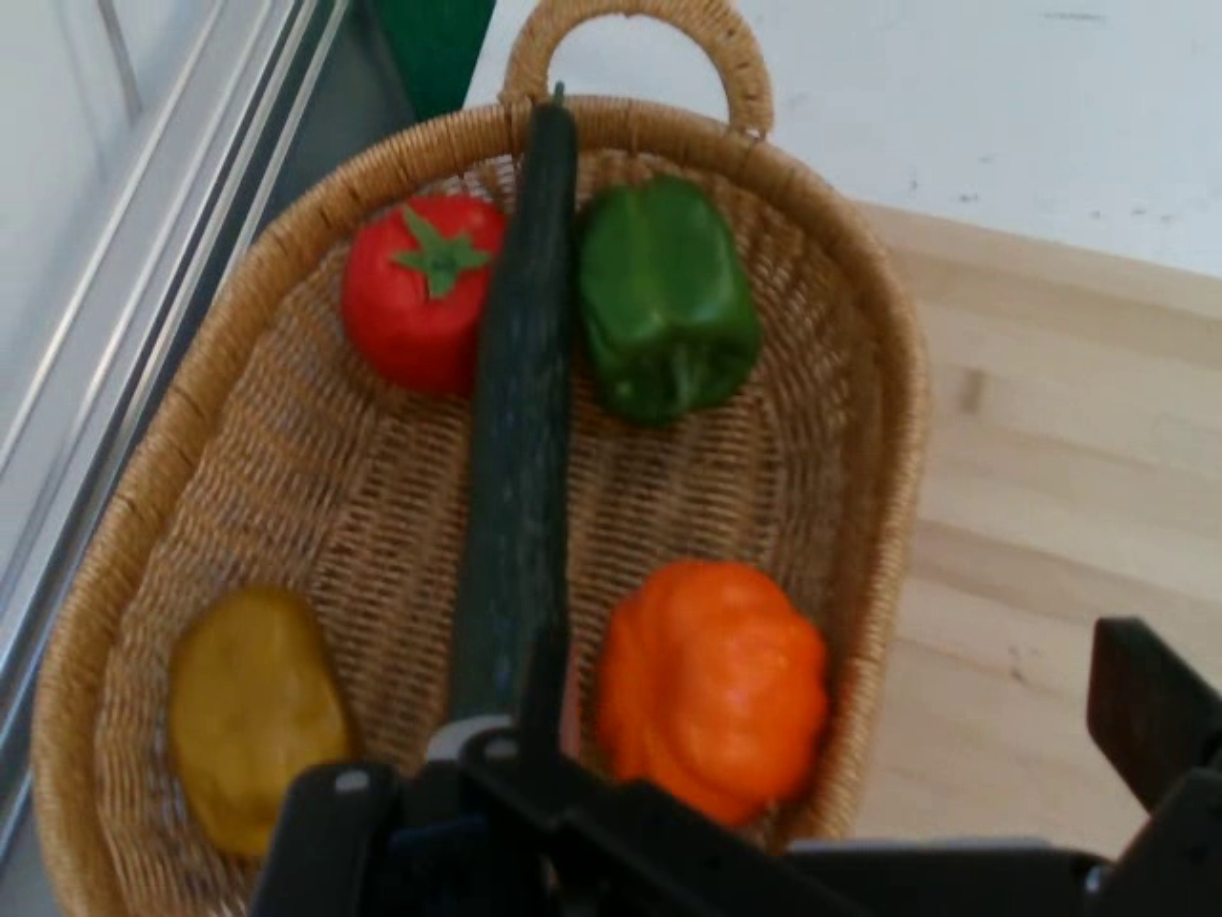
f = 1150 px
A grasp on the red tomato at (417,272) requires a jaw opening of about 52 millimetres.
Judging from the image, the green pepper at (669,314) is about 88 millimetres long.
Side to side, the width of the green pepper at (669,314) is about 60 millimetres.
